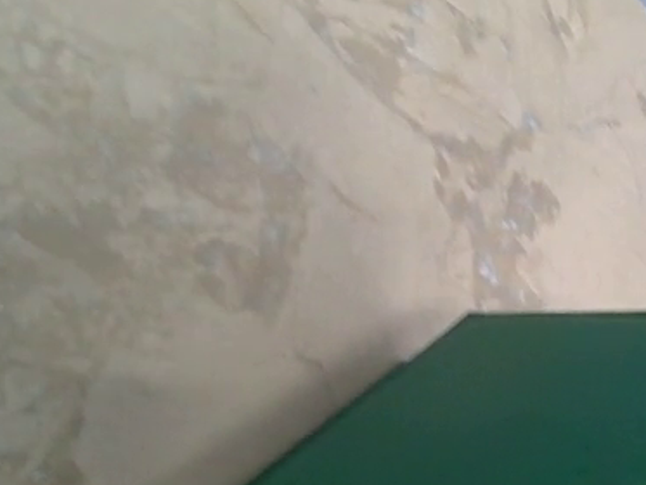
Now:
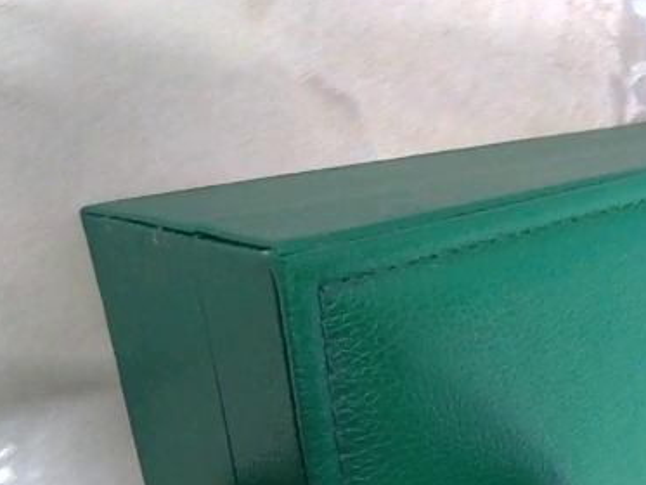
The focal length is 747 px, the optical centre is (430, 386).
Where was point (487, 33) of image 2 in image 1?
[391, 308]
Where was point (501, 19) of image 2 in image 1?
[399, 299]
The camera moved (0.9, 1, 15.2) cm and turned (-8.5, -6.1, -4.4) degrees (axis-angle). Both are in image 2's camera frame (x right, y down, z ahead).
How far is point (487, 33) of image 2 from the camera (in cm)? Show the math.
In image 1: (391, 308)
Lens distortion: small
Without the rotation = (391, 308) rotated by (8.5, 6.1, 4.4) degrees = (481, 194)
Disparity in y = 194 - 33 = 161 px
Pixels from centre = 194 - 386 = -192 px
Depth = (focal length * move down - pixels from centre * move ahead) / disparity = (747 * 1 - (-192) * 15.2) / 161 = (747 - (-2918.4)) / 161 = 3665.4 / 161 = 22.8 cm
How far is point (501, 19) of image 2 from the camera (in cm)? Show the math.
In image 1: (399, 299)
Lens distortion: small
Without the rotation = (399, 299) rotated by (8.5, 6.1, 4.4) degrees = (490, 184)
Disparity in y = 184 - 19 = 165 px
Pixels from centre = 184 - 386 = -202 px
Depth = (focal length * move down - pixels from centre * move ahead) / disparity = (747 * 1 - (-202) * 15.2) / 165 = (747 - (-3070.4)) / 165 = 3817.4 / 165 = 23.1 cm
